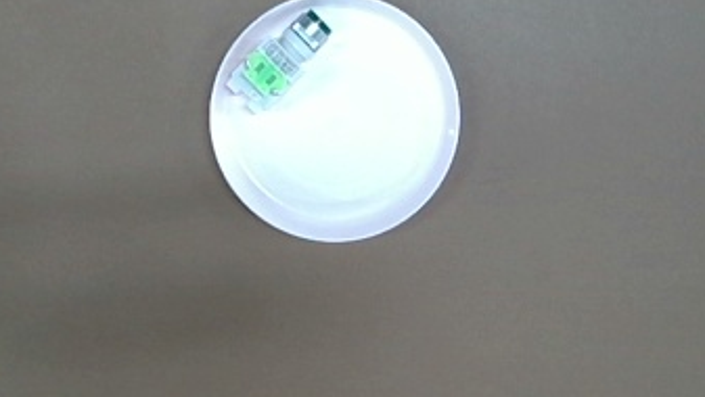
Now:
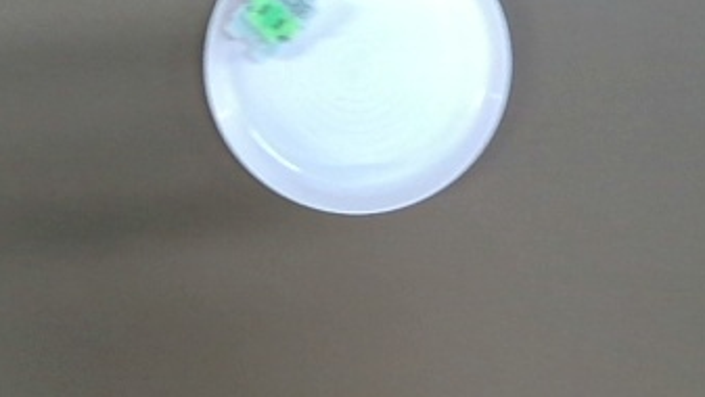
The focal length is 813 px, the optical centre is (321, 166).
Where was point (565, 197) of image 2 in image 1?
[512, 229]
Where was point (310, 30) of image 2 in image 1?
[297, 86]
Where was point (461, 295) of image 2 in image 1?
[425, 316]
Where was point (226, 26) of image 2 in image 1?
[228, 82]
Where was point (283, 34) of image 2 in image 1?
[274, 88]
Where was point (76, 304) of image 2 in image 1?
[90, 325]
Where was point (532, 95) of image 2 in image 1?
[481, 142]
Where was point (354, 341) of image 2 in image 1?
[333, 358]
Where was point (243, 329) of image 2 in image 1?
[236, 347]
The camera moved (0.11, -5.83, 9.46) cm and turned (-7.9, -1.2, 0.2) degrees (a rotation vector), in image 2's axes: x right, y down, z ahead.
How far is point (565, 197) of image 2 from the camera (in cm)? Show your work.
Same point in image 1: (512, 229)
Lens distortion: small
Without the rotation = (512, 229) rotated by (7.9, 1.2, -0.2) degrees = (530, 116)
Disparity in y = 116 - 197 = -81 px
Pixels from centre = 116 - 166 = -50 px
Depth = (focal length * move down - pixels from centre * move ahead) / disparity = (813 * (-5.83) - (-50) * 9.46) / (-81) = (-4739.79 - (-473)) / (-81) = -4266.79 / (-81) = 52.7 cm
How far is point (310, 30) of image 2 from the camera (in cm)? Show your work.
Same point in image 1: (297, 86)
Lens distortion: small
Without the rotation = (297, 86) rotated by (7.9, 1.2, -0.2) degrees = (313, -29)
Disparity in y = -29 - 30 = -59 px
Pixels from centre = -29 - 166 = -195 px
Depth = (focal length * move down - pixels from centre * move ahead) / disparity = (813 * (-5.83) - (-195) * 9.46) / (-59) = (-4739.79 - (-1844.7)) / (-59) = -2895.09 / (-59) = 49.1 cm
